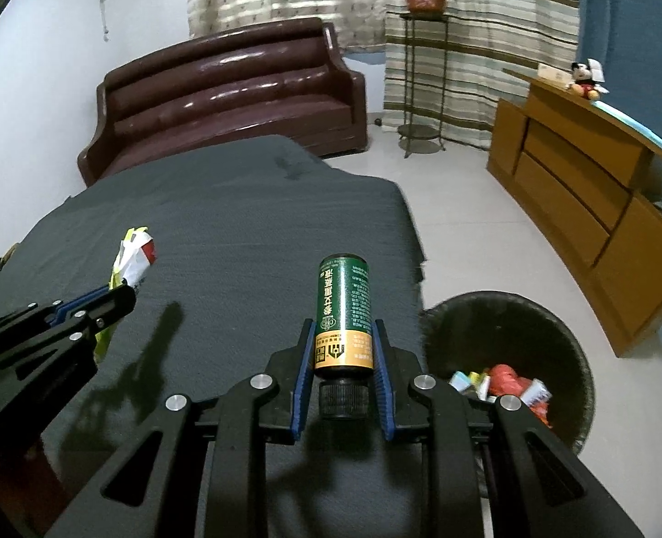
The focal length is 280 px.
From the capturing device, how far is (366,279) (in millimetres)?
126

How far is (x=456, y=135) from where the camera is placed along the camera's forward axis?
1.625 metres

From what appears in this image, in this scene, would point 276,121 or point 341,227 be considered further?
point 276,121

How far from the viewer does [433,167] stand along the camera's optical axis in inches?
57.93

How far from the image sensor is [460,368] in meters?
0.312

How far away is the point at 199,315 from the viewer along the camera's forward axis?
0.605 feet

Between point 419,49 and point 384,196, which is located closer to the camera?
point 384,196

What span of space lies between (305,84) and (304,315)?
1.877 meters

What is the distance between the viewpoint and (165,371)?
6.00 inches

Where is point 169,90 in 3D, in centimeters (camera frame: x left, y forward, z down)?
(111.6, 139.7, -118.2)

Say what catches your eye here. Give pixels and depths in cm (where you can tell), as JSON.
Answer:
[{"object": "wooden cabinet", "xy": [588, 193]}, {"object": "wrapper", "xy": [133, 255], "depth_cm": 15.6}, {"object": "metal plant stand", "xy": [425, 73], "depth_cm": 141.9}, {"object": "dark brown leather sofa", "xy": [235, 96], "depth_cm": 151.3}, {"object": "plush toy", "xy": [585, 80]}, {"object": "black trash bin", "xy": [545, 321], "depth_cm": 25.7}]

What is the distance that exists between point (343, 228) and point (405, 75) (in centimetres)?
180.2

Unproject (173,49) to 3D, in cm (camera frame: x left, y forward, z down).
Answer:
(108.7, 123.7, -145.0)

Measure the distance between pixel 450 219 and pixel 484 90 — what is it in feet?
3.335

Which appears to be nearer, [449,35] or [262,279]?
[262,279]

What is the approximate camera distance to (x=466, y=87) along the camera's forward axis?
4.476 feet

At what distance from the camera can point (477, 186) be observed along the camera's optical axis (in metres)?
1.307

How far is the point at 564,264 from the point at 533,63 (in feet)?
3.886
